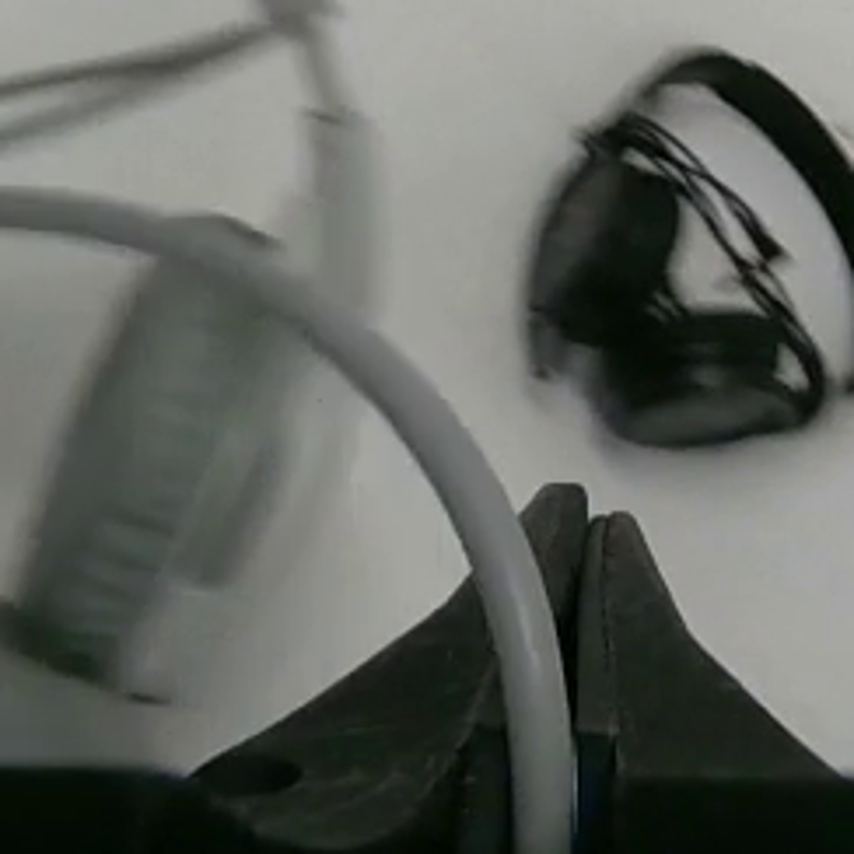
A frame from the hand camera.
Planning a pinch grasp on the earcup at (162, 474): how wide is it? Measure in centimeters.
The earcup at (162, 474): about 4.1 cm.
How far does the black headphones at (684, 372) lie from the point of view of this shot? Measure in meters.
I'd estimate 0.476 m.
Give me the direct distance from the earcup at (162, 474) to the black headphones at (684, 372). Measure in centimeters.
Best guess: 23.3 cm.
